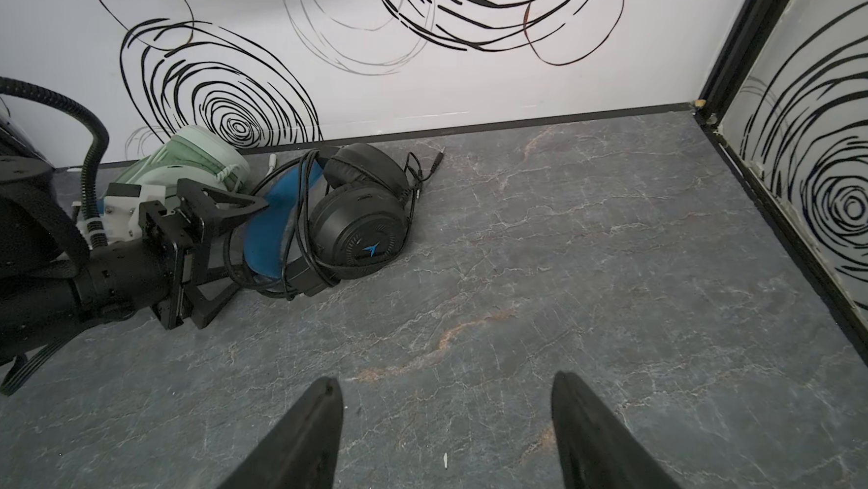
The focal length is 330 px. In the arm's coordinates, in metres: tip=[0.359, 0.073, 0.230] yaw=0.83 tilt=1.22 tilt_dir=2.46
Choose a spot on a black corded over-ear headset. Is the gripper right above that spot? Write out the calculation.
Black corded over-ear headset: at (354, 226)
Where the gripper would land: (481, 478)
Error right in the picture ≈ -0.103 m
Error up in the picture ≈ 0.170 m
Picture right, in the arm's axes = (cos(yaw), sin(yaw)) = (cos(0.83), sin(0.83)) = (0.675, 0.738)
Picture up, in the arm's axes = (-sin(yaw), cos(yaw)) = (-0.738, 0.675)
Move = error right * picture right + error up * picture up = -0.103 * (0.675, 0.738) + 0.170 * (-0.738, 0.675) = (-0.195, 0.039) m
Goal = tip + move = (0.359, 0.073) + (-0.195, 0.039) = (0.164, 0.112) m
Length of the move = sqrt((-0.195)^2 + 0.039^2) = 0.199 m
Lined up (within 0.02 m)? 0.199 >= 0.02, so no
